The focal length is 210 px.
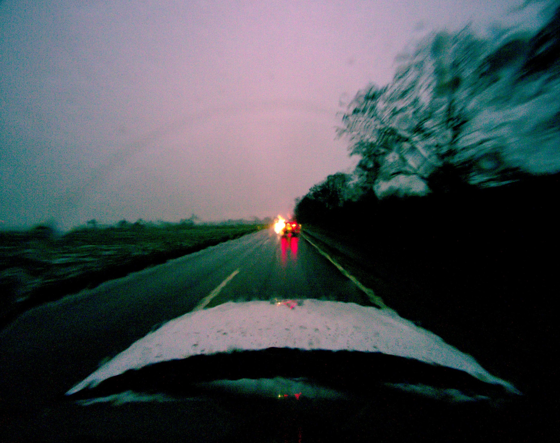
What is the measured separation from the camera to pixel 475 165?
30.9 ft

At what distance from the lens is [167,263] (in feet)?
29.4

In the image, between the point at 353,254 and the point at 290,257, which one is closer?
the point at 353,254

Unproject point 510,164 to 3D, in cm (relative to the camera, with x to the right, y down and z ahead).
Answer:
(1007, -243, 931)

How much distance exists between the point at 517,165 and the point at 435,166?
23.9 ft

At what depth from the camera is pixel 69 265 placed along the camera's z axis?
14.3 m

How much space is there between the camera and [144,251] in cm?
2121

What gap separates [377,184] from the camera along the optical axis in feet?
61.3

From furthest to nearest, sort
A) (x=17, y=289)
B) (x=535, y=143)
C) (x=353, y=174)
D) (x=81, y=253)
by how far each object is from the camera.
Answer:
(x=353, y=174), (x=81, y=253), (x=17, y=289), (x=535, y=143)

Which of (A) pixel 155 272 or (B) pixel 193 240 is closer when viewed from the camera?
(A) pixel 155 272

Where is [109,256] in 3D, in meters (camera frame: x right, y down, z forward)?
(-15.65, 3.16, 18.82)

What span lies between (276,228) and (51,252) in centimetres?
2460

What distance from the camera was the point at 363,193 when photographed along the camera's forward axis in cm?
2001

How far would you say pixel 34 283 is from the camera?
32.4ft

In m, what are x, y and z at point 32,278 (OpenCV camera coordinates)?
(-13.03, 2.97, 10.88)

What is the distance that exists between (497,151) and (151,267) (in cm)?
1517

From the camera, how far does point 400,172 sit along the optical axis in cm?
1571

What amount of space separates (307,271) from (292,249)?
50.5 feet

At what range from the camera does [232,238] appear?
23.9 metres

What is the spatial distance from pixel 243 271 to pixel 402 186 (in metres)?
17.2

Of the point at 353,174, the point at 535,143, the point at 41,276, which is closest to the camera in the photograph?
the point at 535,143

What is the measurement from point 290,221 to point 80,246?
31.6m

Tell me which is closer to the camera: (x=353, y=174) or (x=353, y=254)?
(x=353, y=254)
